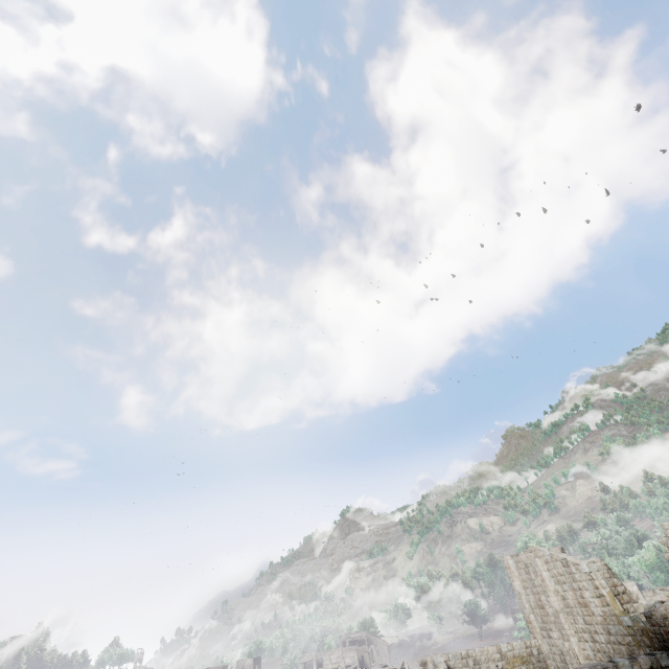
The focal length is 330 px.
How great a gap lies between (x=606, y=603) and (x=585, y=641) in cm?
453

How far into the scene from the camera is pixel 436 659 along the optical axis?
26.4m

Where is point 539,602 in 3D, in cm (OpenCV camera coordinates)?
(1750, 2284, 2850)

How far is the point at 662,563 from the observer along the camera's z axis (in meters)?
53.6

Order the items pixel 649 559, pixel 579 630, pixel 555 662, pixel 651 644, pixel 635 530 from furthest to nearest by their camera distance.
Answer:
pixel 635 530
pixel 649 559
pixel 555 662
pixel 579 630
pixel 651 644

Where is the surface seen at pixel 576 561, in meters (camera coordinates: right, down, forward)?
(17.78, 16.71, 24.58)

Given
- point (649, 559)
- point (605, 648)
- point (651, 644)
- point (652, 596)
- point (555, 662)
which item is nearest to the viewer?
point (651, 644)

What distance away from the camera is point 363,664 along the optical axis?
57.8 m

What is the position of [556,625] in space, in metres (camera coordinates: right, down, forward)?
(17.75, 23.27, 26.73)

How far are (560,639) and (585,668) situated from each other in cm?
1253

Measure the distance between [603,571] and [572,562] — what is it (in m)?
1.85

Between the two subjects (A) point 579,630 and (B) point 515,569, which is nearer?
(A) point 579,630

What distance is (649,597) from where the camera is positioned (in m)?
30.8

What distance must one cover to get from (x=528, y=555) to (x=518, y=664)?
809 cm

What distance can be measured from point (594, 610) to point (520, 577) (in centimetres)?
852

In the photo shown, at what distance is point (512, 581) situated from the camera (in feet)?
103

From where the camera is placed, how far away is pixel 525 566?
30.1m

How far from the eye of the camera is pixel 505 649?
91.9ft

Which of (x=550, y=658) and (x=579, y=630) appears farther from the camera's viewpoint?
(x=550, y=658)

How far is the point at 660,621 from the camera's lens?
18516 mm

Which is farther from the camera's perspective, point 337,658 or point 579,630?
point 337,658

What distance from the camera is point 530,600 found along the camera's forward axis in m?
29.7

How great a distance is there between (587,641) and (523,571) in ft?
22.0
